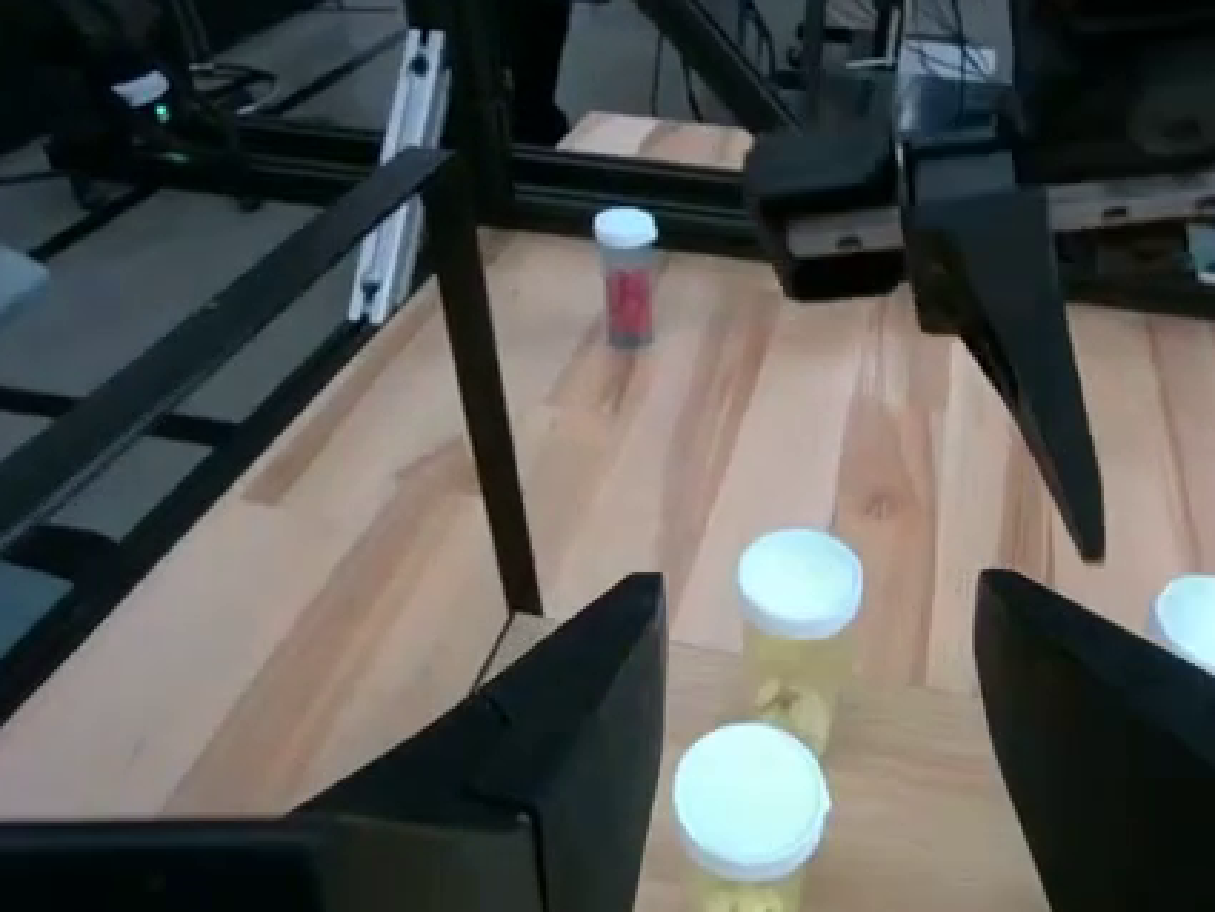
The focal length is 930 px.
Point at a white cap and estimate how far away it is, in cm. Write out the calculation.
Location: (750, 796)
Opposite edges: (732, 724), (771, 880)
Size in the image = √((771 − 732)² + (880 − 724)²) = 161 px
Physical size ≈ 2.7 cm
Distance = focal length × physical size ÷ size in the image = 930 × 2.7 ÷ 161 = 15.6 cm
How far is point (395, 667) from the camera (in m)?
0.301
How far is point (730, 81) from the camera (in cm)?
46.1
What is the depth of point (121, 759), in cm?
27.2
